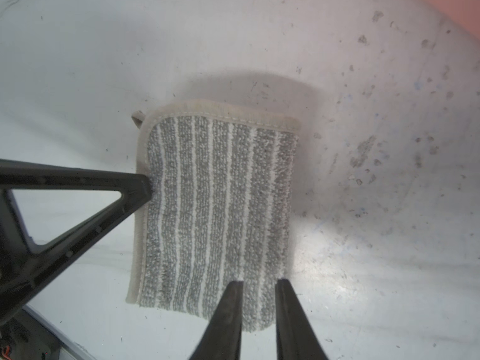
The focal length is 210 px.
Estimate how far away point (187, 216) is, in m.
0.14
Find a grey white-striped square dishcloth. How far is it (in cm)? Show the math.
Pixel: (215, 152)
Endpoints: (202, 317), (221, 103)
Span in the image = √((221 − 202)² + (317 − 103)²) = 215 px
Real span ≈ 13.8 cm
Depth = focal length × real span ÷ span in the image = 210 × 13.8 ÷ 215 = 13.5 cm
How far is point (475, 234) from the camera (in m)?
0.12
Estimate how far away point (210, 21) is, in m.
0.15
